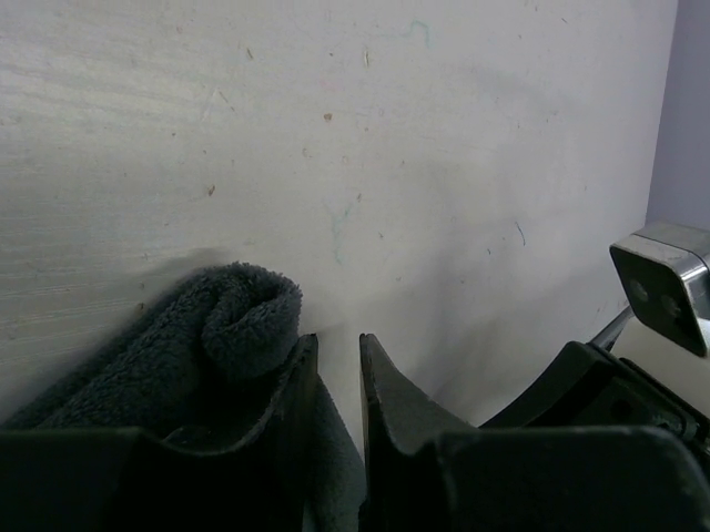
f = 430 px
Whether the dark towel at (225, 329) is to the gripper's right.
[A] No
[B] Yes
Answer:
[A]
